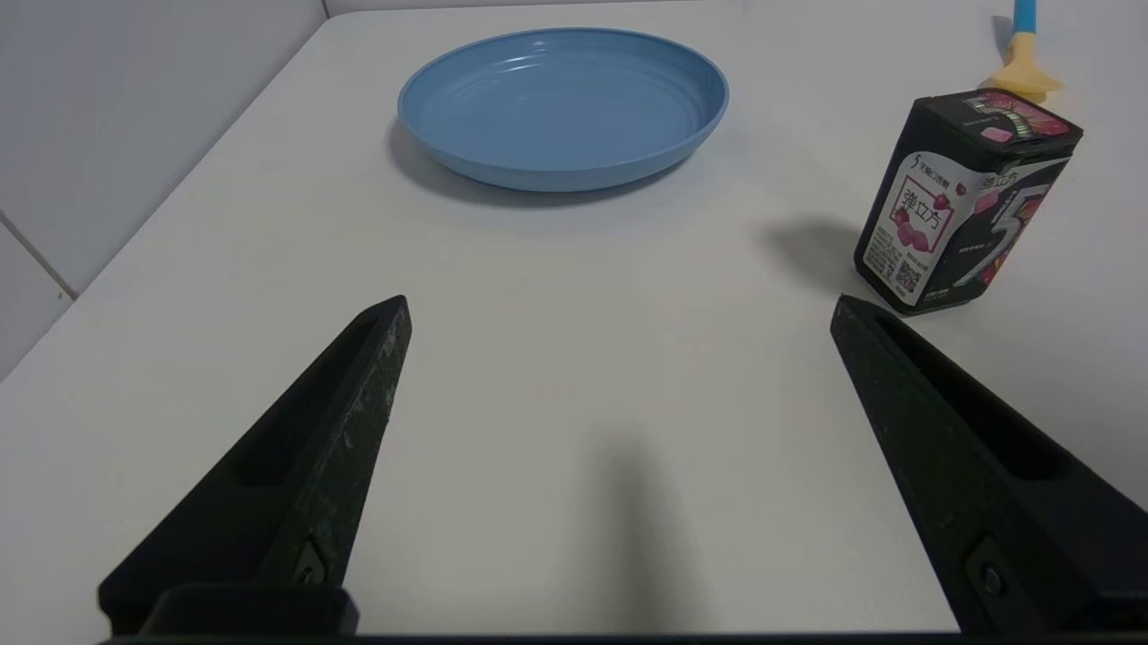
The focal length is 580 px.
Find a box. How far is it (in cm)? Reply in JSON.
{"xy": [982, 150], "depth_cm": 18.7}
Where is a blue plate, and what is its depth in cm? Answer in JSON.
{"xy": [552, 110], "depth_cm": 37.2}
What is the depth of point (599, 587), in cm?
16.9
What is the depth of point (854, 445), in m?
0.199
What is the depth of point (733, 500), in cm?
18.6
